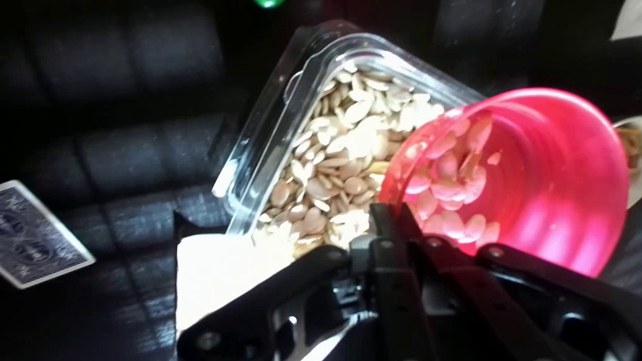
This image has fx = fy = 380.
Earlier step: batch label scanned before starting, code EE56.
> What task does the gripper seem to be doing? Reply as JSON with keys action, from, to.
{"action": "pouring", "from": "pink bowl", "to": "clear plastic container"}
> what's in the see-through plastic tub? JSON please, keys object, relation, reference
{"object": "pale seeds or beans", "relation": "in", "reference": "clear plastic tub"}
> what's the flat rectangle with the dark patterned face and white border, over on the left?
a playing card
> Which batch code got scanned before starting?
The batch code scanned was EE56.
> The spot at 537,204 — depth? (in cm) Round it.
20
